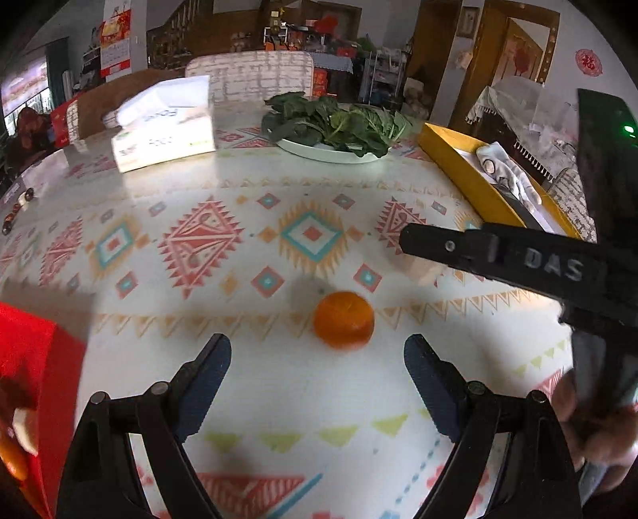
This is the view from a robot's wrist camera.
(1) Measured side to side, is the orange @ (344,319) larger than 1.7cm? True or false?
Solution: true
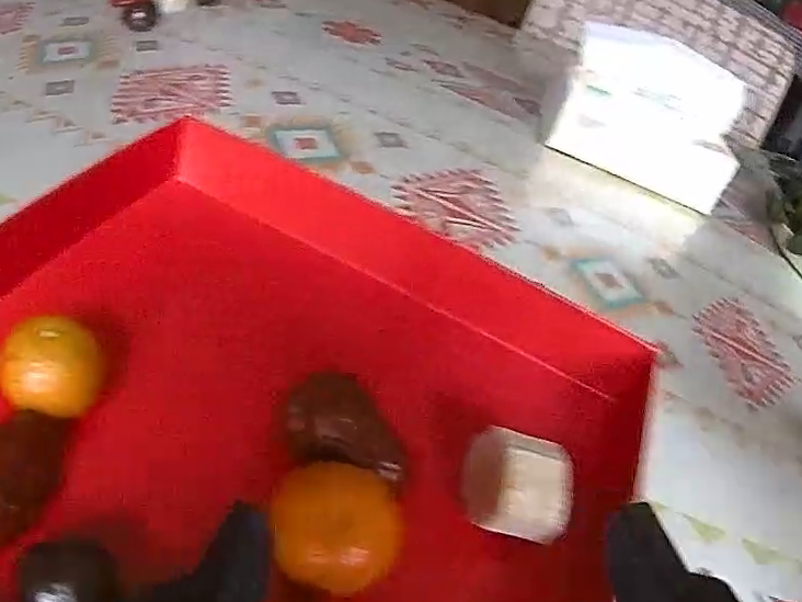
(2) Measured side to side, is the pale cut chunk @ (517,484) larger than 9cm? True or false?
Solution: false
